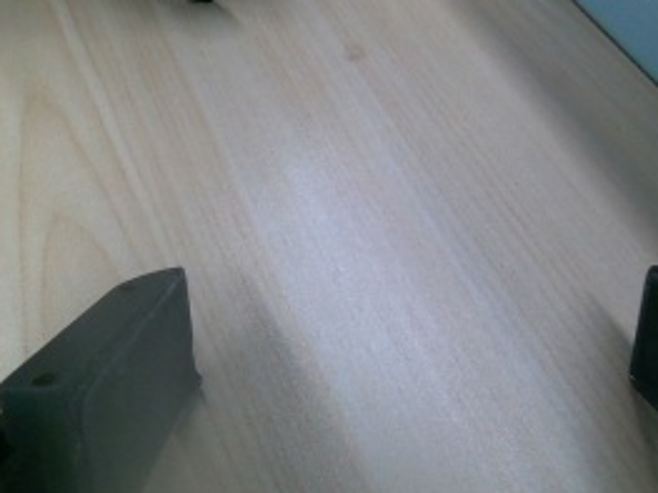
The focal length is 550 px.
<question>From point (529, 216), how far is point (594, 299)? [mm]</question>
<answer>22</answer>
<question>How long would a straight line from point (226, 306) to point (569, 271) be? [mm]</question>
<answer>70</answer>
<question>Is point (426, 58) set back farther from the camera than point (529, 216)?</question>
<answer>yes</answer>
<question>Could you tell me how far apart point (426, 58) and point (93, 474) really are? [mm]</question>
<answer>121</answer>
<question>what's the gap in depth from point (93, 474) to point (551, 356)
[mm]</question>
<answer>37</answer>
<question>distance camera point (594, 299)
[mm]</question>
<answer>104</answer>
